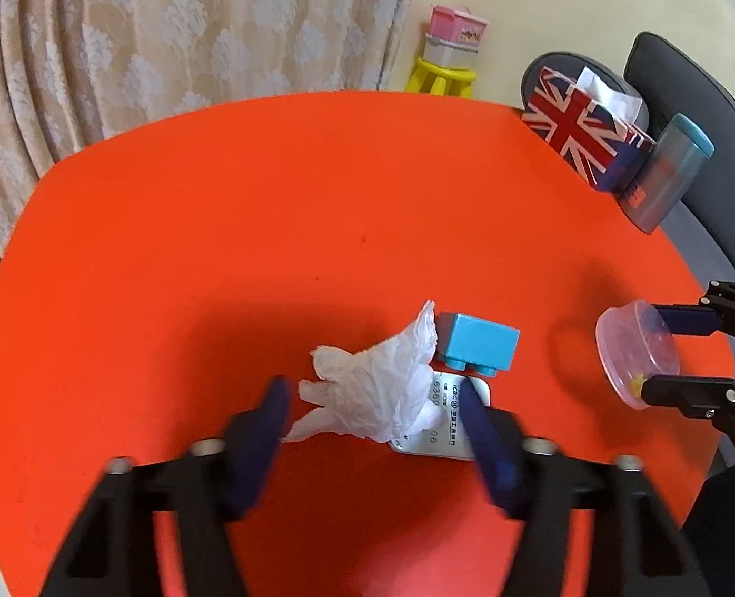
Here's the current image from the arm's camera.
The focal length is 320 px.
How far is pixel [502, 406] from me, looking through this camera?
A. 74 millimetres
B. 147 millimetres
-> B.
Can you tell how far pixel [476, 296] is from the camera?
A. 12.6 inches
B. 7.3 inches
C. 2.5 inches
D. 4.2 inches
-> B.
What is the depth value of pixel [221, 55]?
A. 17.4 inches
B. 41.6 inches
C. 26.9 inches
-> C.
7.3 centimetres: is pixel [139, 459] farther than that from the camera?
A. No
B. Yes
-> B.
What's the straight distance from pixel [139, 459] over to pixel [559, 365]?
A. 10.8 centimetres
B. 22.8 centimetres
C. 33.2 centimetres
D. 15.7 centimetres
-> B.
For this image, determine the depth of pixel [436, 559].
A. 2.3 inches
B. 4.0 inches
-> B.
